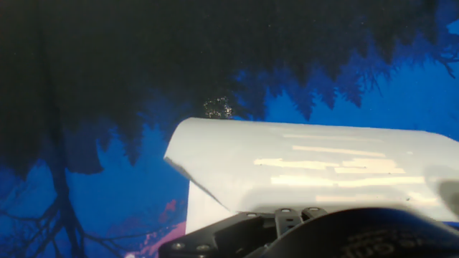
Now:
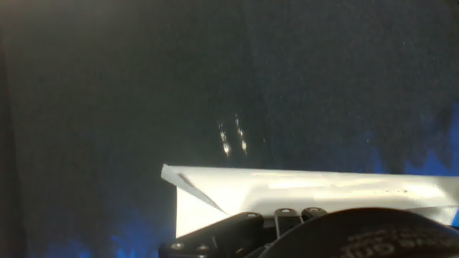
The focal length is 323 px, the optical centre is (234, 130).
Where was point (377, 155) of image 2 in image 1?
[371, 36]
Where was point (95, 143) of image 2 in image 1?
[117, 35]
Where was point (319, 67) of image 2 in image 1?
out of view
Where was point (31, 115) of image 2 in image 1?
[58, 13]
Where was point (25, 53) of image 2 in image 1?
out of view
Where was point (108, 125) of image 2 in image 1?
[128, 19]
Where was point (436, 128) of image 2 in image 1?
[423, 11]
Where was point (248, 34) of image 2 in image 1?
out of view
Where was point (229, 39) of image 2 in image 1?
out of view
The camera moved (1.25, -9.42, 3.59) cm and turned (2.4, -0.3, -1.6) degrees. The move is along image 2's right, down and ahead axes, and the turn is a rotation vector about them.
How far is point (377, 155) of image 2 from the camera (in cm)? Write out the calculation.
Same point in image 1: (371, 36)
Lens distortion: small
Without the rotation = (371, 36) rotated by (-2.4, 0.3, 1.6) degrees = (374, 54)
Shift in y = 54 − 155 = -101 px
Pixels from centre = 54 − 130 = -76 px
Depth = (focal length × move down − pixels from centre × move ahead) ÷ shift = (323 × (-9.42) − (-76) × 3.59) ÷ (-101) = (-3042.66 − (-272.84)) ÷ (-101) = -2769.82 ÷ (-101) = 27.4 cm
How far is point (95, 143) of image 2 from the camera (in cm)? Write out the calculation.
Same point in image 1: (117, 35)
Lens distortion: small
Without the rotation = (117, 35) rotated by (-2.4, 0.3, 1.6) degrees = (123, 47)
Shift in y = 47 − 143 = -96 px
Pixels from centre = 47 − 130 = -83 px
Depth = (focal length × move down − pixels from centre × move ahead) ÷ shift = (323 × (-9.42) − (-83) × 3.59) ÷ (-96) = (-3042.66 − (-297.97)) ÷ (-96) = -2744.69 ÷ (-96) = 28.6 cm
